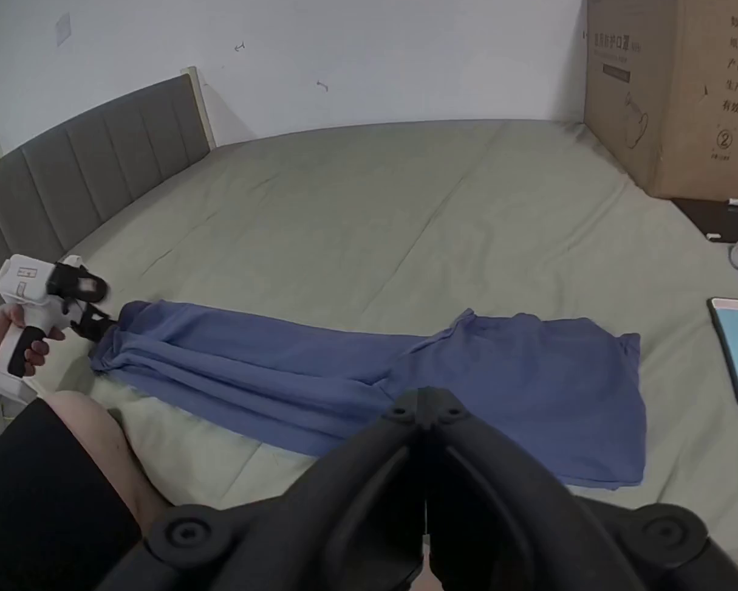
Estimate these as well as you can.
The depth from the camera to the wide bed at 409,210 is 57.8 cm.
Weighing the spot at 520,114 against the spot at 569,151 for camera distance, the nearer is the spot at 569,151.
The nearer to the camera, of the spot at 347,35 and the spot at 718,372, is the spot at 718,372.
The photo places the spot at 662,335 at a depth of 28.3 cm.
